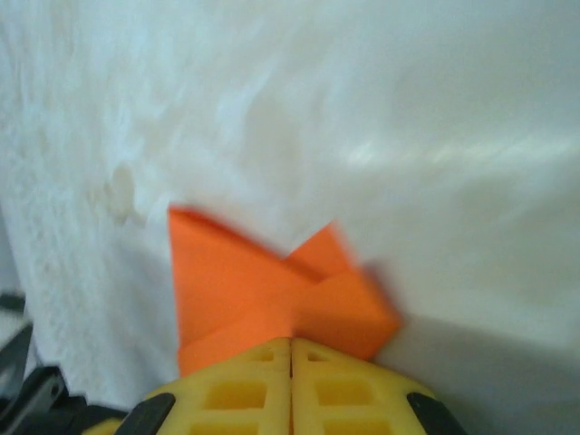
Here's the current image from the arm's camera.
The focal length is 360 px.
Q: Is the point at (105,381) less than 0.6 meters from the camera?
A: Yes
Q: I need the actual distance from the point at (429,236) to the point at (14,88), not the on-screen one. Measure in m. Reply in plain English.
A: I get 0.350 meters.
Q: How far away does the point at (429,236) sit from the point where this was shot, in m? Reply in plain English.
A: Maybe 0.062 meters.
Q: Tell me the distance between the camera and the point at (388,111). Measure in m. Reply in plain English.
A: 0.063 meters from the camera.
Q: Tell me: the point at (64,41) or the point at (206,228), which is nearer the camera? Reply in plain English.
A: The point at (206,228) sits closer.
